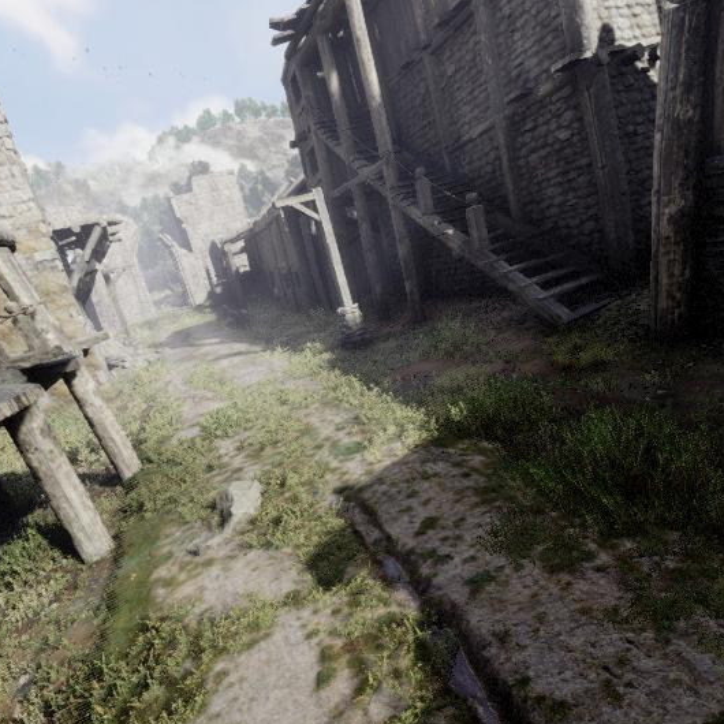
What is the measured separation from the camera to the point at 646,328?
7949mm

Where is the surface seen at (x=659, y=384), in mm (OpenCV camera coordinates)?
(3978, 305, 6165)

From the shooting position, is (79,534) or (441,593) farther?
(79,534)

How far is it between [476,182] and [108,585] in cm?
1319

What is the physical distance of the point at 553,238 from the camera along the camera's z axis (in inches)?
456

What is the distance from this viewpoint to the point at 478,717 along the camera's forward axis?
2522 millimetres

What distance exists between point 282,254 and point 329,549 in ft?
75.1

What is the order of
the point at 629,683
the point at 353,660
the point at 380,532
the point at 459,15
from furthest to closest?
the point at 459,15
the point at 380,532
the point at 353,660
the point at 629,683

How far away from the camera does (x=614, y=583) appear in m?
3.12

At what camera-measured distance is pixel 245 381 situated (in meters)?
12.3

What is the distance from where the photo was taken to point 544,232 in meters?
11.5

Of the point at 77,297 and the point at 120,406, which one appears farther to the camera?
the point at 77,297

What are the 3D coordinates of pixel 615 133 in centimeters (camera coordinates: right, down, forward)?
(535, -486, 963)

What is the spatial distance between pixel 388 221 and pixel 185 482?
47.1ft

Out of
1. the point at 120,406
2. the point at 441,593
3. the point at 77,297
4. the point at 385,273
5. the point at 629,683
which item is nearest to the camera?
the point at 629,683

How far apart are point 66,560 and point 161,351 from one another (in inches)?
658

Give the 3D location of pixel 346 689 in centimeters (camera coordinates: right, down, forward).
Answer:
(-11, 212, 284)

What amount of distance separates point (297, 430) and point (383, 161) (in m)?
9.31

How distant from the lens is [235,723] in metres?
2.75

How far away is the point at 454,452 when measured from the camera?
5542 millimetres

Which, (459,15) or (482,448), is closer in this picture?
(482,448)

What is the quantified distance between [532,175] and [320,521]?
10.5 m

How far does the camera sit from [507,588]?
3325 millimetres
